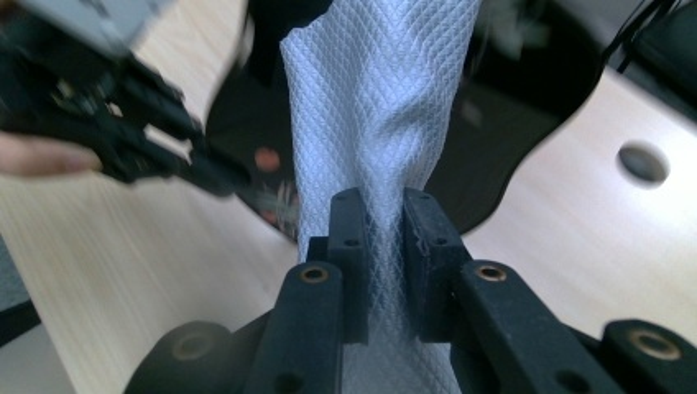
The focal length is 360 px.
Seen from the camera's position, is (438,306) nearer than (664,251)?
Yes

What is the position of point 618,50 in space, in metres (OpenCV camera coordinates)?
(0.640, -0.347, 0.838)

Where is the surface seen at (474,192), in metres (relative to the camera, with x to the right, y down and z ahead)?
(0.081, -0.002, 0.229)

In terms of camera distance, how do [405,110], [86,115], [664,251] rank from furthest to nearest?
[664,251], [86,115], [405,110]

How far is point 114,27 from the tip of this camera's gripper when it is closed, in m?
0.14

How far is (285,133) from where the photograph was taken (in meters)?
0.19

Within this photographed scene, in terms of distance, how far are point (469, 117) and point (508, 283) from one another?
0.13m

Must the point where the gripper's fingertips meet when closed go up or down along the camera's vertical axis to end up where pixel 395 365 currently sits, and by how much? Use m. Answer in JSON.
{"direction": "down", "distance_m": 0.032}

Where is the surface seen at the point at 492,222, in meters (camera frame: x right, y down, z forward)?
(0.134, 0.024, 0.331)

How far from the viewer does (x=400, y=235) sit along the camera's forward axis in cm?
8.3

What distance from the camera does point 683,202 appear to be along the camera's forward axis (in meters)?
0.34

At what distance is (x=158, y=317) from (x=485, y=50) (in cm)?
29.7

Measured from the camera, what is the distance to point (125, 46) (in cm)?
15.6

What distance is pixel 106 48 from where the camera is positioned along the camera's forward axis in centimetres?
14.9

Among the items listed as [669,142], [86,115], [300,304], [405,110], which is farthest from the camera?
[669,142]

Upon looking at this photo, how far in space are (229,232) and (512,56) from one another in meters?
0.26

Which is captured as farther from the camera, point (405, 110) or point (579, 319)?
point (579, 319)

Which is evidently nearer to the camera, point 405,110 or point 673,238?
point 405,110

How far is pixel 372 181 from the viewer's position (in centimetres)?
8.6

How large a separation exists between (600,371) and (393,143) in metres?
0.06

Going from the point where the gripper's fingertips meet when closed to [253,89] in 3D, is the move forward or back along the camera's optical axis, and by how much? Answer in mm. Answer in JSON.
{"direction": "forward", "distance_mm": 59}

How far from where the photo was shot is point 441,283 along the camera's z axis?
70 millimetres

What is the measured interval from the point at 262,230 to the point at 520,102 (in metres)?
0.23

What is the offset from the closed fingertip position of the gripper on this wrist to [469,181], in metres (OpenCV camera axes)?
(0.065, -0.016, 0.106)

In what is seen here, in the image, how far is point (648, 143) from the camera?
374 millimetres

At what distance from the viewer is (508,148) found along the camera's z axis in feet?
0.63

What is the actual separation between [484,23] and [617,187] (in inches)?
11.92
